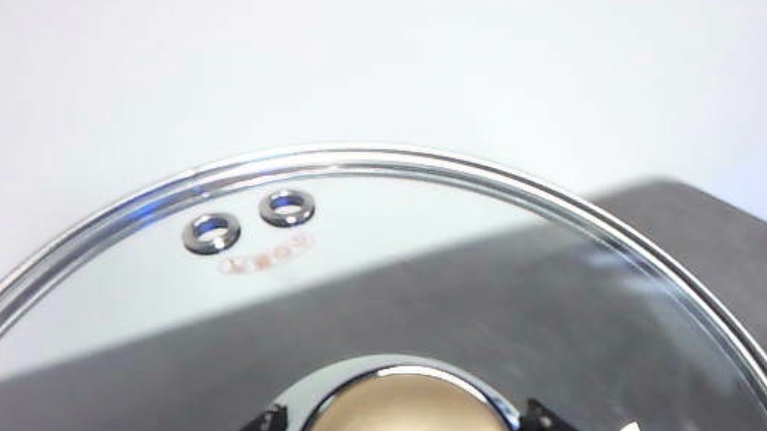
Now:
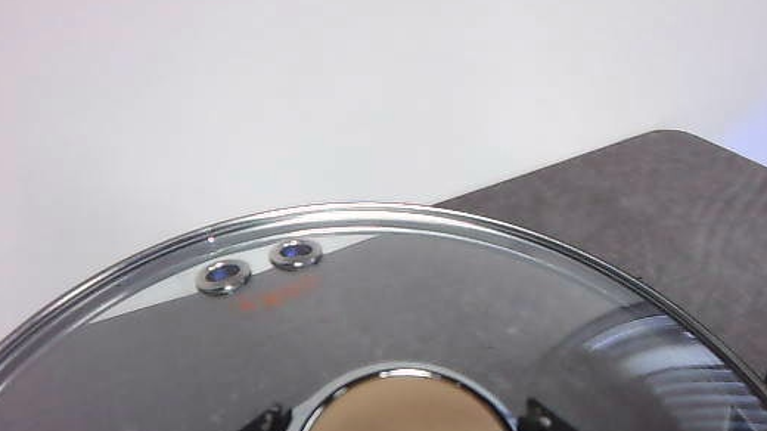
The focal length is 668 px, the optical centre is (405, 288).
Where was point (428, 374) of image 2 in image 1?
moved
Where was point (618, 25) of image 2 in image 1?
[616, 80]
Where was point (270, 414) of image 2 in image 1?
on the gripper
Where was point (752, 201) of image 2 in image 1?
[746, 251]
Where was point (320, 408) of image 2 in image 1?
moved
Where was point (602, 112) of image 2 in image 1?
[600, 162]
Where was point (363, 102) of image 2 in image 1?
[370, 146]
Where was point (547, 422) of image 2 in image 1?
on the gripper
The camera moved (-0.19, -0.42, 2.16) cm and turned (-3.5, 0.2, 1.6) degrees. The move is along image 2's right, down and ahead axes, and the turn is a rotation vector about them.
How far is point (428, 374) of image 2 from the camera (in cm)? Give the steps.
Same point in image 1: it moved, so can't triangulate
Depth ≈ 12.2 cm
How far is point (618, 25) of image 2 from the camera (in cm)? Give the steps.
Same point in image 1: (616, 80)
Lens distortion: small
With the camera's turn undone = (616, 80) rotated by (3.5, -0.2, -1.6) degrees = (611, 29)
Parallax in x = 611 − 618 = -7 px, too small to triangulate
Depth ≈ 101.9 cm
